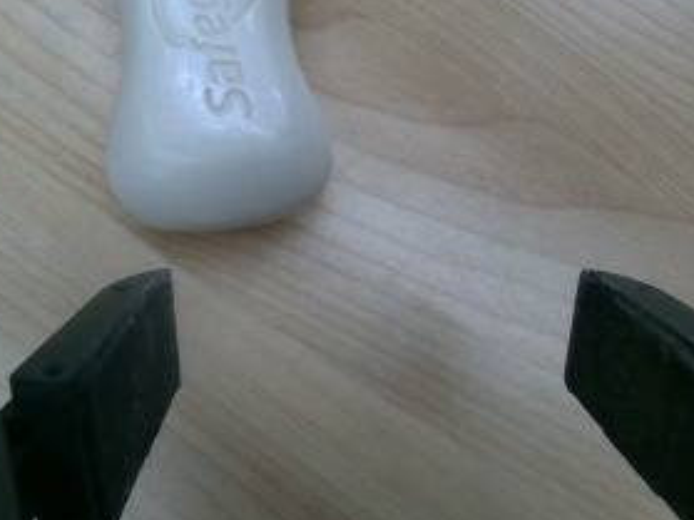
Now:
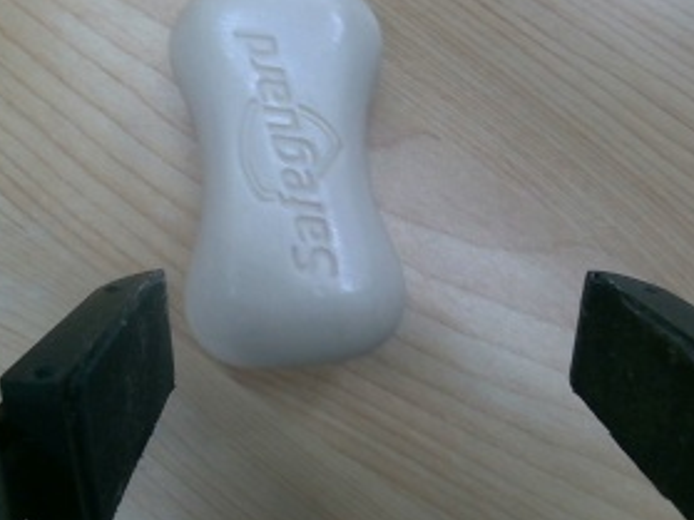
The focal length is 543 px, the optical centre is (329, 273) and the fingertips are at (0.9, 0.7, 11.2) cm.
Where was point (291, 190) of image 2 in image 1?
[204, 35]
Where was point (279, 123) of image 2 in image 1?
out of view
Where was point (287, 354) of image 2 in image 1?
[208, 206]
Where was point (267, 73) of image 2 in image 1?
out of view
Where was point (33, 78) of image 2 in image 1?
out of view
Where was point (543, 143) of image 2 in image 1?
[475, 20]
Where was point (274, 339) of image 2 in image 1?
[193, 188]
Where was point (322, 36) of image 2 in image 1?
out of view
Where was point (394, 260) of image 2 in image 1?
[317, 111]
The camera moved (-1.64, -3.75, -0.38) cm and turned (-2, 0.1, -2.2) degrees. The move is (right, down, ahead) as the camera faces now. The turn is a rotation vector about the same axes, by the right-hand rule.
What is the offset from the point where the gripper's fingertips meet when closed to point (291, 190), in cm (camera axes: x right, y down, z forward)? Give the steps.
Same point in image 1: (204, 35)
Lens distortion: small
Without the rotation = (204, 35) rotated by (2, -0.1, 2.2) degrees = (211, 7)
Disparity in y = 7 − 190 = -183 px
Pixels from centre = 7 − 273 = -266 px
Depth = (focal length × move down − pixels from centre × move ahead) / disparity = (543 × (-3.75) − (-266) × (-0.38)) / (-183) = (-2036.25 − 101.08) / (-183) = -2137.33 / (-183) = 11.7 cm
Right of the camera = (x − centre x) × depth / focal length = (291 − 329) × 11.7 / 543 = -0.8 cm
Down from the camera = (y − centre y) × depth / focal length = (190 − 273) × 11.7 / 543 = -1.8 cm
From the fingertips = (right, down, depth) − fingertips = (-0.8, -1.8, 11.7) − (0.9, 0.7, 11.2) = (-1.7, -2.5, 0.5) cm
Would the fingertips close on that exact spot? no
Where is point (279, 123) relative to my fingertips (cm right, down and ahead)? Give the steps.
Same point in image 1: out of view, so can't triangulate
Depth by eye ≈ 11.8 cm
Right of the camera = (x − centre x) × depth / focal length = (279 − 329) × 11.8 / 543 = -1.1 cm
Down from the camera = (y − centre y) × depth / focal length = (123 − 273) × 11.8 / 543 = -3.3 cm
From the fingertips = (right, down, depth) − fingertips = (-1.1, -3.3, 11.8) − (0.9, 0.7, 11.2) = (-2.0, -4.0, 0.6) cm
Would the fingertips close on that exact spot? no
